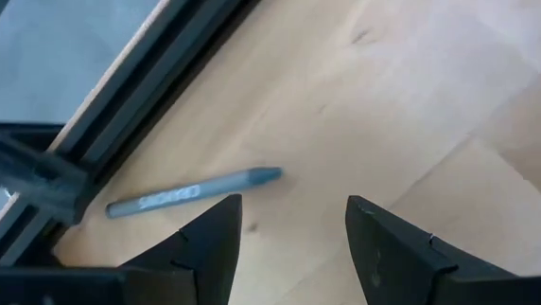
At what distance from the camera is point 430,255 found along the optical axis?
0.062m

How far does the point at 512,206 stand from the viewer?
0.116 metres

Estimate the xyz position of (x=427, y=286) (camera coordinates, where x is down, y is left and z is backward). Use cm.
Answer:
(2.6, -3.0, -5.9)

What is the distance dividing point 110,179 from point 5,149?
0.144 ft

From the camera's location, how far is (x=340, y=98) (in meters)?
0.128

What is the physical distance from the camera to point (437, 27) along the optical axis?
11.8cm

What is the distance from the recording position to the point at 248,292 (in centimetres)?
14.2

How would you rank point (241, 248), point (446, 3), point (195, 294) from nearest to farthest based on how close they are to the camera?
point (195, 294) → point (446, 3) → point (241, 248)

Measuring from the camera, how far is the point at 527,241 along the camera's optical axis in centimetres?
11.6

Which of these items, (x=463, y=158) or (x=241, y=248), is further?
(x=241, y=248)

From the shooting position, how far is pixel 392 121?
124 millimetres

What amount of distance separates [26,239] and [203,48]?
123mm

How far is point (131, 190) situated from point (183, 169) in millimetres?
31

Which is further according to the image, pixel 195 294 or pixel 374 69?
pixel 374 69

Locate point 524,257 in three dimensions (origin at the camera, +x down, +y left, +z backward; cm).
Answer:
(4.0, -9.7, -11.6)

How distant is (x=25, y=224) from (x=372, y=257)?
161 mm

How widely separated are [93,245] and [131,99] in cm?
8.6

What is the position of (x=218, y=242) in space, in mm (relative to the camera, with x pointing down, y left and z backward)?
(21, 12, -72)

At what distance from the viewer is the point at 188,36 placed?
12.0cm

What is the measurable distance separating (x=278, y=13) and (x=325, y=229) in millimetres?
95

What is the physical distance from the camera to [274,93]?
0.134m

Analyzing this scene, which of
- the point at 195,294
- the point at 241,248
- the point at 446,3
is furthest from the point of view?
the point at 241,248

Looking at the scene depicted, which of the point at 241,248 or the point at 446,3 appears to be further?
the point at 241,248
